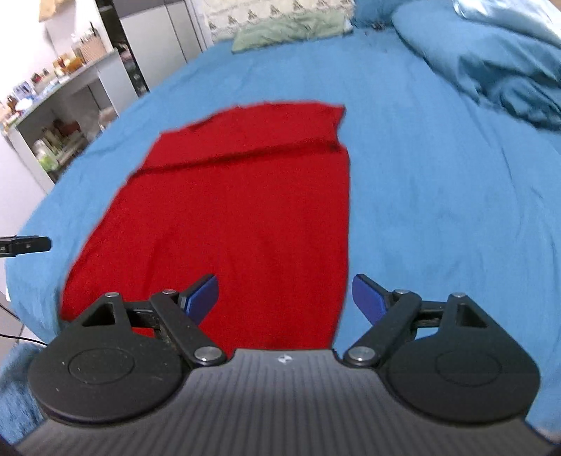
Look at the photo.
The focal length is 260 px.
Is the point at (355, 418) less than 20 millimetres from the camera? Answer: No
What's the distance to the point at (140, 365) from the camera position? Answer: 49 millimetres
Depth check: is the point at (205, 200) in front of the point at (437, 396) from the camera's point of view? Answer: No
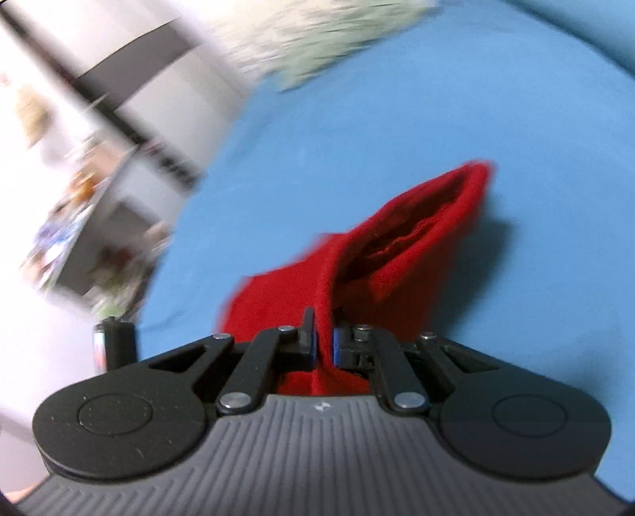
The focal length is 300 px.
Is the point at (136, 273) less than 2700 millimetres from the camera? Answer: Yes
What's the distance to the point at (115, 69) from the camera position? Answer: 949 millimetres
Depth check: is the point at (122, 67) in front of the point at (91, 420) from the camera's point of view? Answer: No
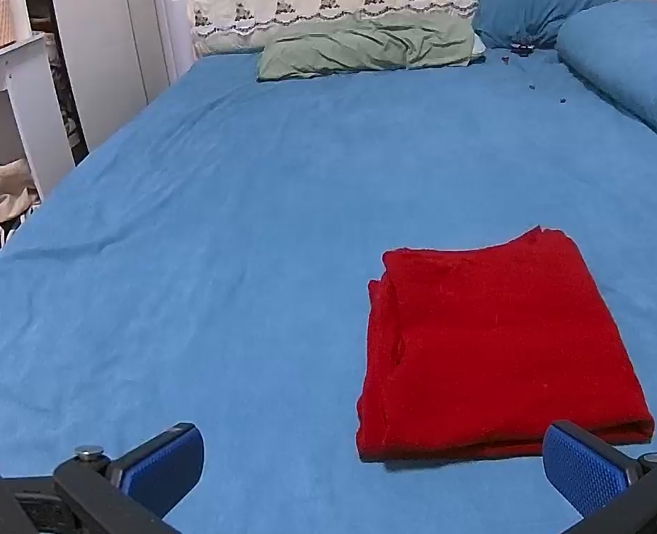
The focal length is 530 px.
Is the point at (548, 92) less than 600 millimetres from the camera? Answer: No
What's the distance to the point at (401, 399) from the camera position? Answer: 366 millimetres
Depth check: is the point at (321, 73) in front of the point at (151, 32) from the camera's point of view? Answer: Yes
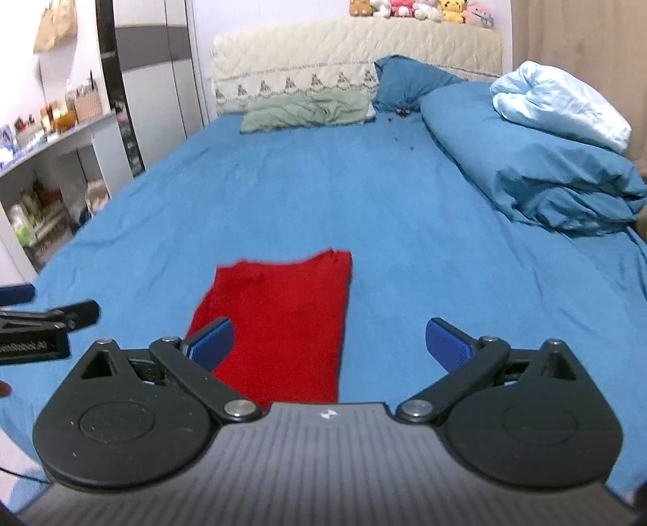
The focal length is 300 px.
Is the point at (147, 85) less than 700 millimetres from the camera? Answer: No
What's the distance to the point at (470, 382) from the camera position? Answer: 66 millimetres
